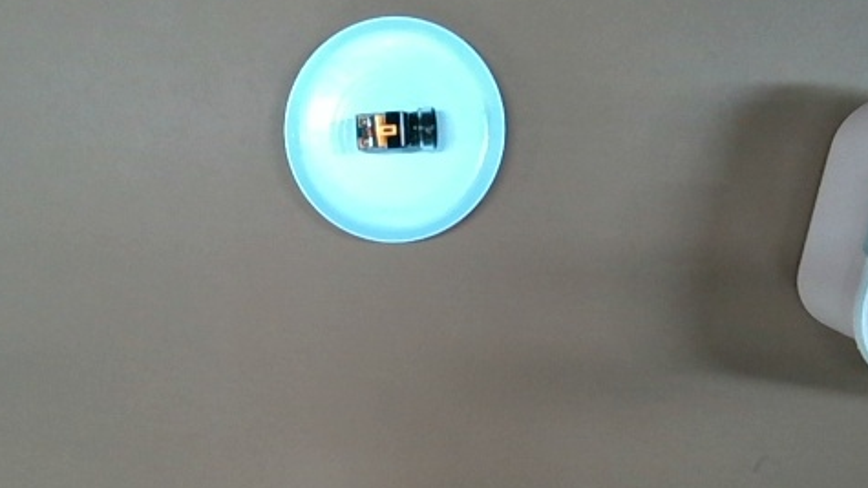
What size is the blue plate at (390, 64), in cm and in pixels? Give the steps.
Actual size: about 18.6 cm
Edges: (394, 17), (394, 242)
Size in the image = 242 - 17 = 225 px
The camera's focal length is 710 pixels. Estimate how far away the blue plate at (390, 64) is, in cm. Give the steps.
Depth = focal length * actual size / size in the image = 710 * 18.6 / 225 = 58.7 cm
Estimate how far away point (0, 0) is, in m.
0.603
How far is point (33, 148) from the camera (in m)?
0.626
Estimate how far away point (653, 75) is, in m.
0.596
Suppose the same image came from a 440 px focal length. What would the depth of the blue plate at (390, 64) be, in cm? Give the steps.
Depth = focal length * actual size / size in the image = 440 * 18.6 / 225 = 36.4 cm
